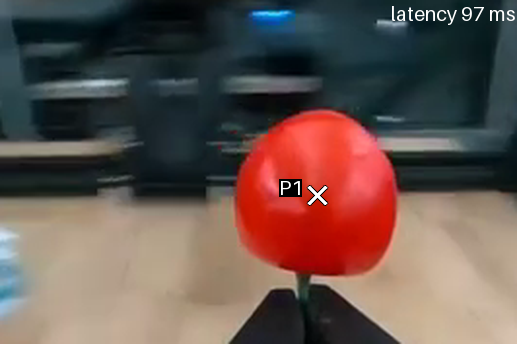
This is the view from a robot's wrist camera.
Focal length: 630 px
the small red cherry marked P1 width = 0.027 metres
